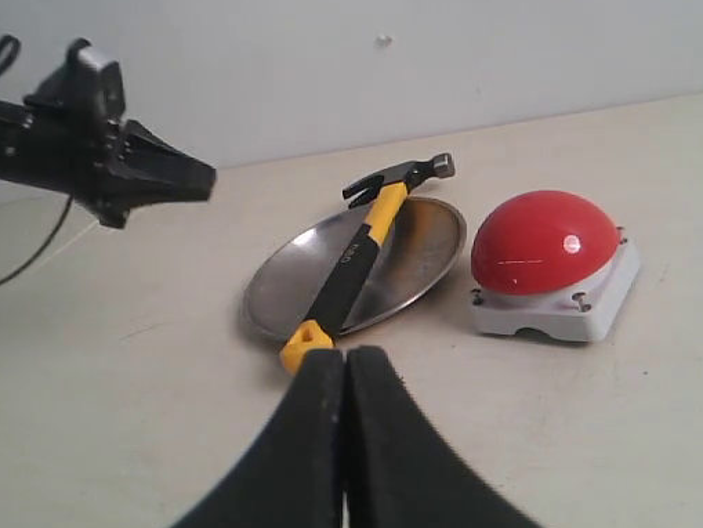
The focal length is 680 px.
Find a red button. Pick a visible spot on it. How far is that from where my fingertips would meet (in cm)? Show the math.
Where the fingertips would meet: at (346, 397), depth ≈ 12.0 cm
Red button: at (543, 241), depth ≈ 41.0 cm
Ahead = object depth - fingertip depth = 41.0 - 12.0 = 29.0 cm
Right of the fingertips ≈ 12.2 cm
Down from the fingertips ≈ -1.3 cm
Distance = √(ahead² + right² + down²) = √(29.0² + 12.2² + (-1.3)²) = 31.5 cm
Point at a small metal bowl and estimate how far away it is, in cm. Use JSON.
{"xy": [424, 245], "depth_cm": 58.1}
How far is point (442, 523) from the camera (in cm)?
6.7
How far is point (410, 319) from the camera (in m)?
0.504
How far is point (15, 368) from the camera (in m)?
0.705
